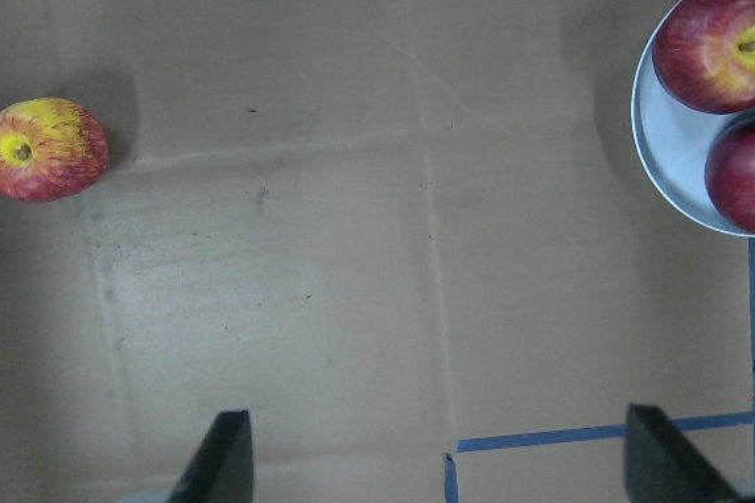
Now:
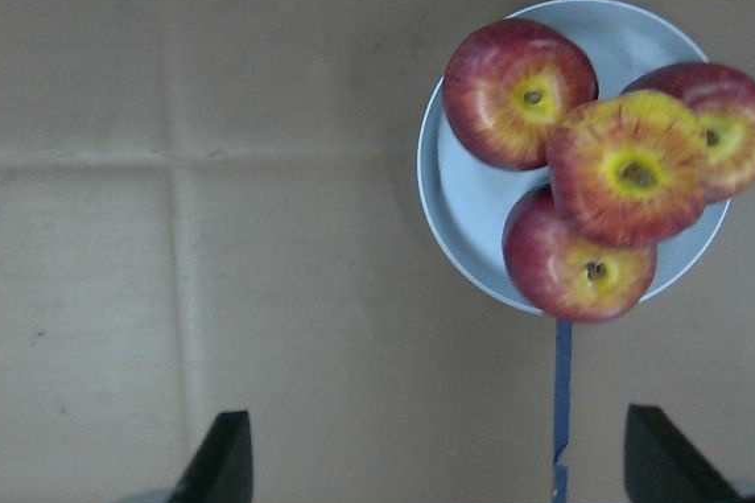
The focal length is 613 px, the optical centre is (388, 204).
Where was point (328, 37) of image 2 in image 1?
[540, 20]
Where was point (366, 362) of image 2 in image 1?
[586, 295]
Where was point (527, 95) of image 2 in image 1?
[742, 46]
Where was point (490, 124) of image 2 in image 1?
[715, 73]
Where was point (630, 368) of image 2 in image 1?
out of view
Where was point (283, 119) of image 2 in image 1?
[505, 93]
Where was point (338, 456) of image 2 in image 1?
[567, 379]
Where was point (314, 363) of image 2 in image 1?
[542, 300]
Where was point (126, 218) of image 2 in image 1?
[377, 190]
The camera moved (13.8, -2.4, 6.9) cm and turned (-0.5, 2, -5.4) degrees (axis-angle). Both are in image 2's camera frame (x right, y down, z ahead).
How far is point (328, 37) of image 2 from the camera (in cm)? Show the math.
Same point in image 1: (540, 20)
Lens distortion: small
Corrected for the turn = (540, 20) rotated by (0.5, -2, 5.4) degrees = (535, 30)
Parallax in x = 535 - 328 = 207 px
Pixels from centre = 535 - 388 = 147 px
Depth = (focal length * move right - pixels from centre * move ahead) / parallax = (613 * 13.8 - 147 * 6.9) / 207 = (8459.4 - 1014.3) / 207 = 7445.1 / 207 = 36.0 cm
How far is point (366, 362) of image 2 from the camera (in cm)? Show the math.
Same point in image 1: (586, 295)
Lens distortion: small
Corrected for the turn = (586, 295) rotated by (0.5, -2, 5.4) degrees = (553, 306)
Parallax in x = 553 - 366 = 187 px
Pixels from centre = 553 - 388 = 165 px
Depth = (focal length * move right - pixels from centre * move ahead) / parallax = (613 * 13.8 - 165 * 6.9) / 187 = (8459.4 - 1138.5) / 187 = 7320.9 / 187 = 39.1 cm
